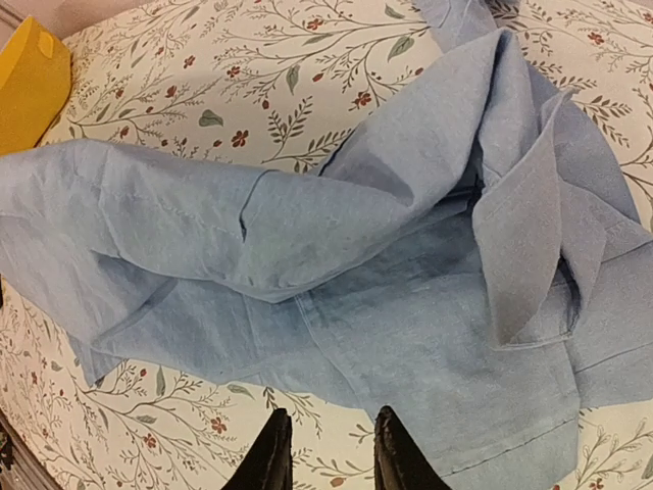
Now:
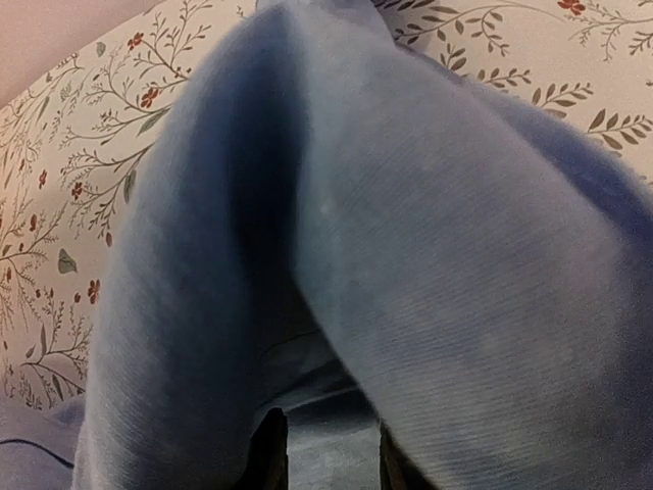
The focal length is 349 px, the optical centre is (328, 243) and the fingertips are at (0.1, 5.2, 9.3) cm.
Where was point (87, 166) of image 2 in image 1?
[247, 57]
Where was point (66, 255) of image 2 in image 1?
[212, 114]
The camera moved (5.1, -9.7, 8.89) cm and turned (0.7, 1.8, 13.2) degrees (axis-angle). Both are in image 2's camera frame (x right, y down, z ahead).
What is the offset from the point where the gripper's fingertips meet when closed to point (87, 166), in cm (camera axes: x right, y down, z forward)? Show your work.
In image 1: (247, 57)
Lens distortion: too large to triangulate
Depth ≈ 21.0 cm
Right of the camera ≈ -17.8 cm
Down from the camera ≈ -5.6 cm
From the fingertips = (right, down, depth) − fingertips = (-17.8, -5.6, 21.0) − (0.1, 5.2, 9.3) = (-17.9, -10.8, 11.7) cm
Between the fingers? no
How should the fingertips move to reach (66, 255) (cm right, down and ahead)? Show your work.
In image 1: (212, 114)
Lens distortion: too large to triangulate
Depth ≈ 20.6 cm
Right of the camera ≈ -19.2 cm
Down from the camera ≈ 0.9 cm
From the fingertips = (right, down, depth) − fingertips = (-19.2, 0.9, 20.6) − (0.1, 5.2, 9.3) = (-19.3, -4.3, 11.3) cm
Between the fingers? no
